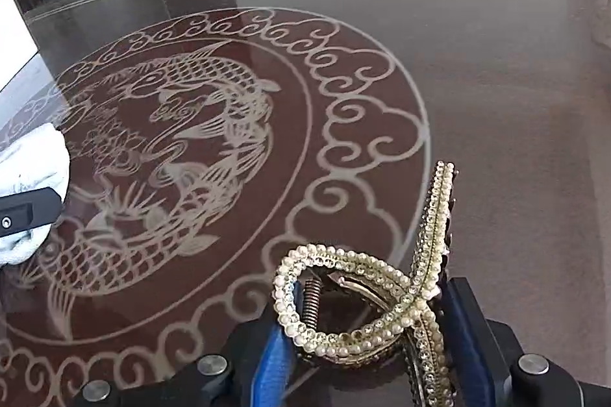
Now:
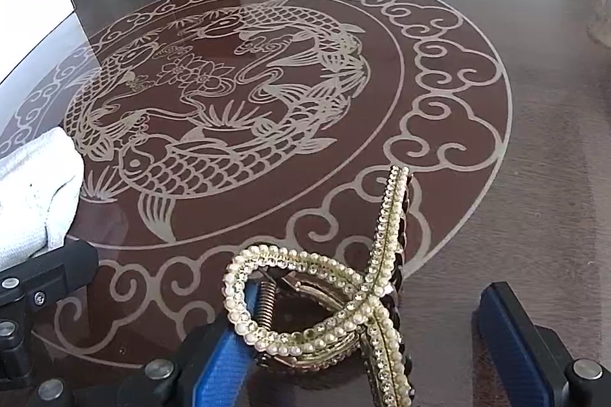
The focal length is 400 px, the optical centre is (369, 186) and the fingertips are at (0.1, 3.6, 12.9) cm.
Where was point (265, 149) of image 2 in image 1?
[153, 246]
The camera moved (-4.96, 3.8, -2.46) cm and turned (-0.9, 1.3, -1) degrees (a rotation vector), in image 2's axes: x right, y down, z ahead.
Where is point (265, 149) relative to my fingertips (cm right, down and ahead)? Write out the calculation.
Same point in image 1: (153, 246)
Lens distortion: too large to triangulate
Depth by eye ~ 17.4 cm
Right of the camera = (x - centre x) * depth / focal length = (265 - 369) * 17.4 / 400 = -4.5 cm
Down from the camera = (y - centre y) * depth / focal length = (149 - 186) * 17.4 / 400 = -1.6 cm
From the fingertips = (right, down, depth) - fingertips = (-4.5, -1.6, 17.4) - (0.1, 3.6, 12.9) = (-4.6, -5.2, 4.5) cm
If I closed now, would that point be between the fingertips? no
